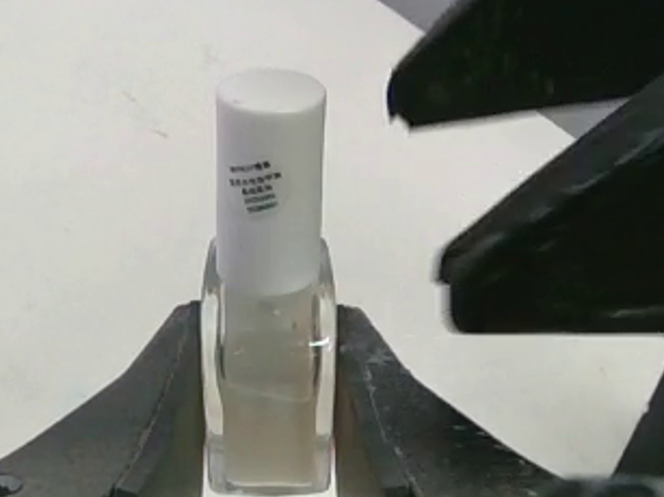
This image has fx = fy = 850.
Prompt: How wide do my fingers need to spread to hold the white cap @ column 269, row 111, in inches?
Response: 0.6 in

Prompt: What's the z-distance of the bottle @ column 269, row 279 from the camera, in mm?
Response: 126 mm

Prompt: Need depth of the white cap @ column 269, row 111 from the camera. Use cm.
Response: 11.7 cm

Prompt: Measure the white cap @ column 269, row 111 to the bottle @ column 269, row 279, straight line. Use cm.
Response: 2.5 cm

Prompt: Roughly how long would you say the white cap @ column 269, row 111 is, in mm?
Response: 33 mm

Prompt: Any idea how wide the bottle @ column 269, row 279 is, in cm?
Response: 2.0 cm

